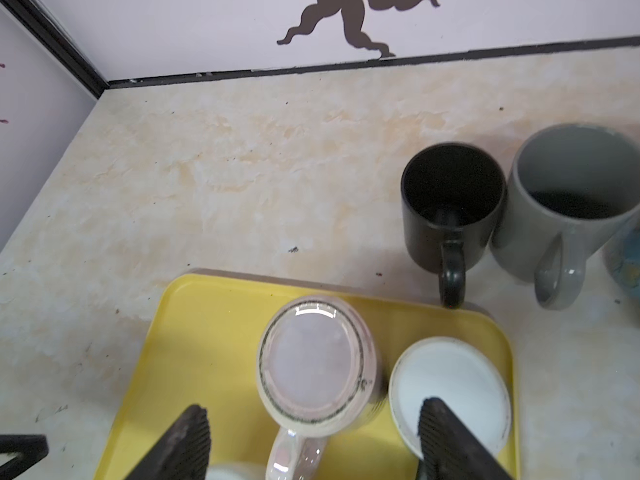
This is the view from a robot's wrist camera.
### How far must the arm move sideways so the gripper is aligned with the grey mug at (x=578, y=181)?
0.221 metres right

### Horizontal alignment with the black mug at (x=451, y=195) requires moving which way, left or right?
Right

### How far ahead of the fingertips, in the direction they point, is the grey mug at (x=578, y=181)?
~0.193 metres

